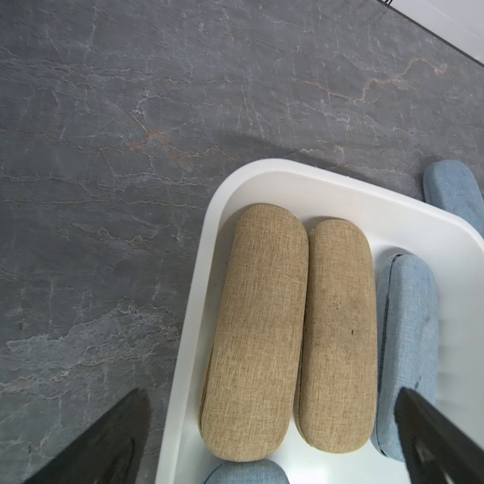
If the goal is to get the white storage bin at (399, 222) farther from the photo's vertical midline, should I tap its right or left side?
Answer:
left
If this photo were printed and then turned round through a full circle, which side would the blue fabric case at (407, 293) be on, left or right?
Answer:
right
